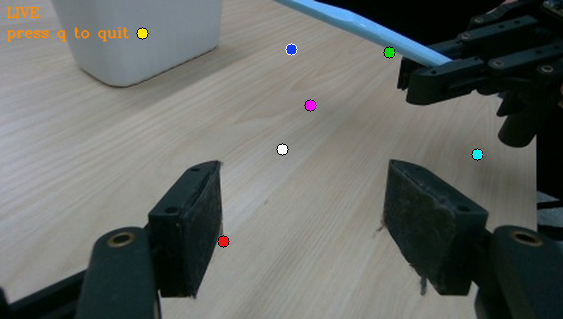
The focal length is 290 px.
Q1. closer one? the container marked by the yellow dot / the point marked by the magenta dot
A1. container marked by the yellow dot

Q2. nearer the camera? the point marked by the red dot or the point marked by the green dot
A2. point marked by the red dot

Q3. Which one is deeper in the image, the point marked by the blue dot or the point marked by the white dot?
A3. point marked by the blue dot

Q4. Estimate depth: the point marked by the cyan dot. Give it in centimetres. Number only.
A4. 30.4

